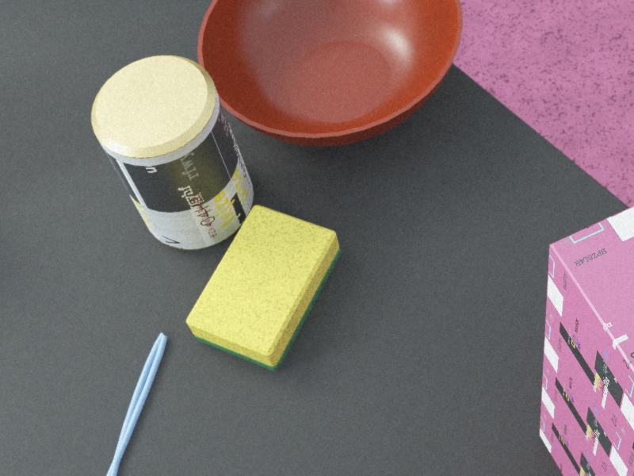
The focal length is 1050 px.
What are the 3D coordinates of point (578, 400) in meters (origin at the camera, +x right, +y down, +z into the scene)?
(0.115, 0.072, 0.465)

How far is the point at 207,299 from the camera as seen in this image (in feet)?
2.059

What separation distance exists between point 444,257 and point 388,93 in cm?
13.2

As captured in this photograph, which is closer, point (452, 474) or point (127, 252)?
point (452, 474)

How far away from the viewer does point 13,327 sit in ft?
2.195

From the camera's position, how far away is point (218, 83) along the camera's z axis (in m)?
0.690

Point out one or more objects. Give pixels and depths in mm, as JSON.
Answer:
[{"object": "bowl", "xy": [327, 63], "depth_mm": 735}]

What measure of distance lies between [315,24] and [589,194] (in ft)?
0.762

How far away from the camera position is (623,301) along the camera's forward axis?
0.387 meters

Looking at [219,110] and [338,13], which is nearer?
[219,110]

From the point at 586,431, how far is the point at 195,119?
0.270 m

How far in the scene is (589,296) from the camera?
39.0cm

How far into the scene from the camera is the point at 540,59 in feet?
5.945

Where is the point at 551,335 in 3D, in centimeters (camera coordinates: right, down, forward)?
(10.3, 4.3, 46.1)

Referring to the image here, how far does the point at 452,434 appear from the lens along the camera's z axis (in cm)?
58.6

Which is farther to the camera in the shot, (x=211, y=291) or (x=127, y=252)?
(x=127, y=252)

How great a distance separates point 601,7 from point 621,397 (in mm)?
1570

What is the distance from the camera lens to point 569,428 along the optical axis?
0.503 meters
